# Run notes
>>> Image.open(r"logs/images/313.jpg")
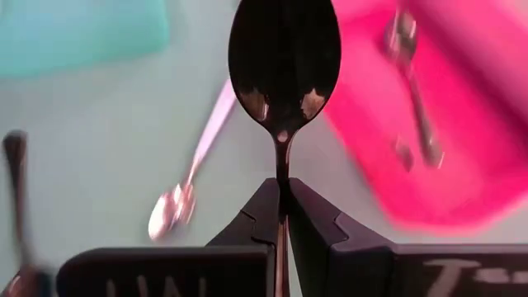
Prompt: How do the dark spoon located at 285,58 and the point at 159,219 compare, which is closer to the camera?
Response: the dark spoon located at 285,58

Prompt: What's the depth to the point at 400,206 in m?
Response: 0.221 m

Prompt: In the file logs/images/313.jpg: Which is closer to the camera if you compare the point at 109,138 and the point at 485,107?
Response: the point at 109,138

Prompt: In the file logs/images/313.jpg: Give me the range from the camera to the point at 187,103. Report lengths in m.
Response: 0.263 m

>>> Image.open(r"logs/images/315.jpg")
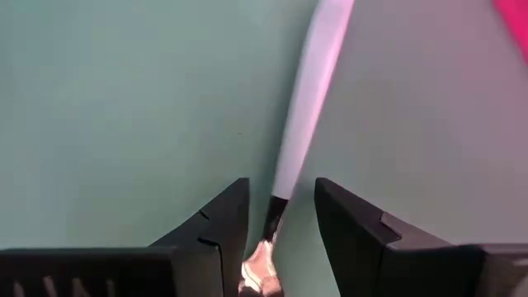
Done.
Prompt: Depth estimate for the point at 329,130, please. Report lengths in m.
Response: 0.118 m

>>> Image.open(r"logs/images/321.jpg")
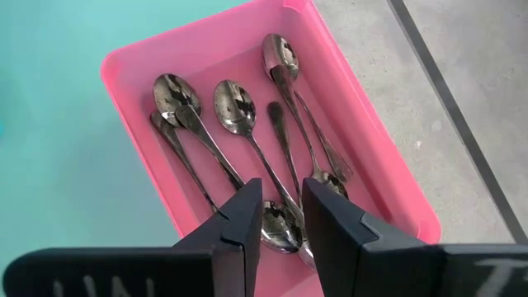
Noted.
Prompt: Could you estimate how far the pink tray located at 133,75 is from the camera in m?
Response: 0.220 m

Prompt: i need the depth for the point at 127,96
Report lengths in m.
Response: 0.220 m

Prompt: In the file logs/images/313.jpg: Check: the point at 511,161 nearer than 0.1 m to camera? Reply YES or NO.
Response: NO

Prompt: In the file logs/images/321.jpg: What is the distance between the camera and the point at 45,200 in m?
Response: 0.228 m

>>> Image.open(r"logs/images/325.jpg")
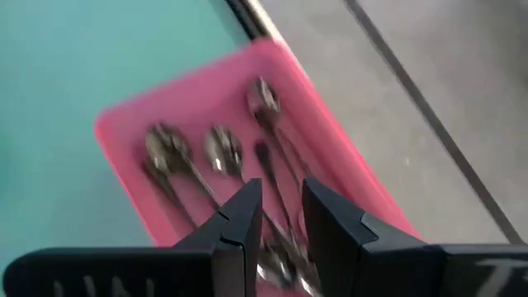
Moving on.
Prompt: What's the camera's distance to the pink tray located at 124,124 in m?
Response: 0.230 m

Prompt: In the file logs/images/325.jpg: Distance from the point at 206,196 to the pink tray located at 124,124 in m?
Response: 0.100 m

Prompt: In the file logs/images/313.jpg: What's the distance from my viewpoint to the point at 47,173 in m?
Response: 0.226 m

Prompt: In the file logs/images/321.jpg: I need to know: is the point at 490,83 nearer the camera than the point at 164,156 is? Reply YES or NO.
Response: NO

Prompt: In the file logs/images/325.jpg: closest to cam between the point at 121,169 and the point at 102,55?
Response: the point at 121,169

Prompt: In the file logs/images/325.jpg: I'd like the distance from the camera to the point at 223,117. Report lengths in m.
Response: 0.296 m

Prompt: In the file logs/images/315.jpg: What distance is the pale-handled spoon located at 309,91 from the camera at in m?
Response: 0.107 m

